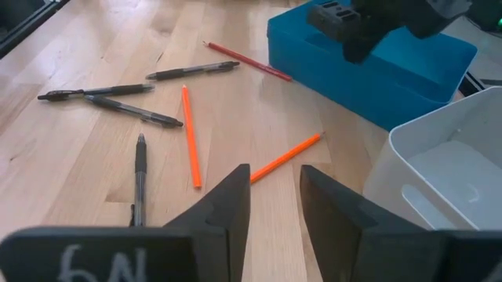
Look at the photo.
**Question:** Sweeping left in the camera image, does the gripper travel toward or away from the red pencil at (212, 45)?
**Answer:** toward

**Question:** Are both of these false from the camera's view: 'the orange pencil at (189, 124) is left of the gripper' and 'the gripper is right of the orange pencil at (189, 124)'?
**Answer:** no

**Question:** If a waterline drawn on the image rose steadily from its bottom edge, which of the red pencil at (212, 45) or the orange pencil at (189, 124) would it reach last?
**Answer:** the red pencil

